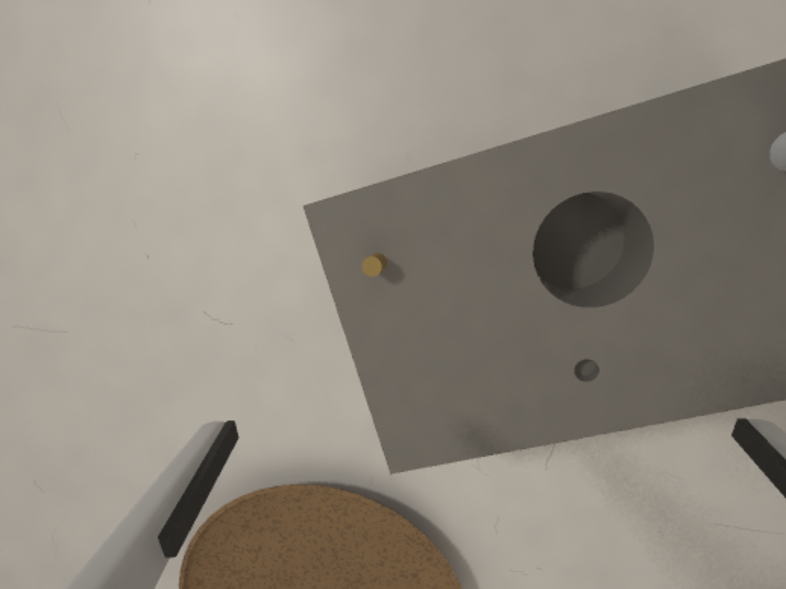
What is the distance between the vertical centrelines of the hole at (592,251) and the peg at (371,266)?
6.1 cm
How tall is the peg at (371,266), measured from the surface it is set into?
0.8 cm
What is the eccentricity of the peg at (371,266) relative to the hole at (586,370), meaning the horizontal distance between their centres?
6.9 cm
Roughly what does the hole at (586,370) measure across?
0.7 cm
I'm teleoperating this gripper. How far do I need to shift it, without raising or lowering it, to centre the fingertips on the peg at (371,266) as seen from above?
3.7 cm
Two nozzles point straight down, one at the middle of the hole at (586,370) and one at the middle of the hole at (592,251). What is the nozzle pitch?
3.5 cm
